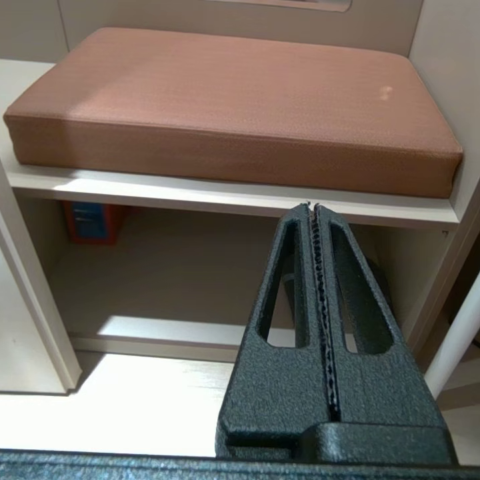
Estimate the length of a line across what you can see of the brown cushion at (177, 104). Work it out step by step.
Real span ≈ 67.3 cm
Opposite edges: (24, 92), (447, 126)
Apparent span = √((447 - 24)² + (126 - 92)²) = 424 px
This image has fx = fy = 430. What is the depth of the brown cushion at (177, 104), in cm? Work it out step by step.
Depth = focal length × real span / apparent span = 430 × 67.3 / 424 = 68.3 cm
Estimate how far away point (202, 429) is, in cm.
81.5
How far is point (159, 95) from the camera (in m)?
0.687
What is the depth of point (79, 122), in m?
0.631
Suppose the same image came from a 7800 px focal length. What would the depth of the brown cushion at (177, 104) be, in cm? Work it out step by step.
Depth = focal length × real span / apparent span = 7800 × 67.3 / 424 = 1238.1 cm
